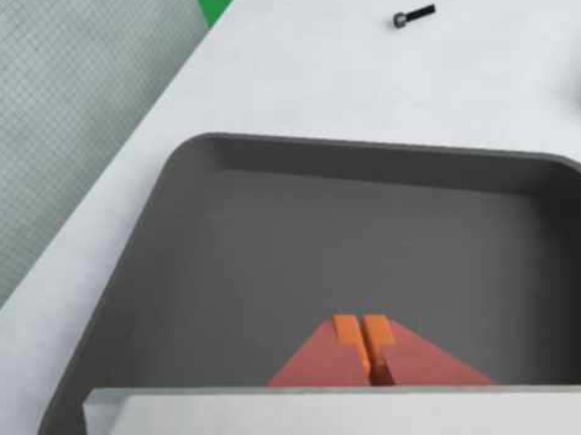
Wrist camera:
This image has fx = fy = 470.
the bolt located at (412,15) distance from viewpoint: 38.5 centimetres
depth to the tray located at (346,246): 29.6 centimetres
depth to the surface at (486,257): 27.1 centimetres
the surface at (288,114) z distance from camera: 37.1 centimetres
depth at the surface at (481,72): 34.9 centimetres
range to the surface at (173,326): 29.4 centimetres
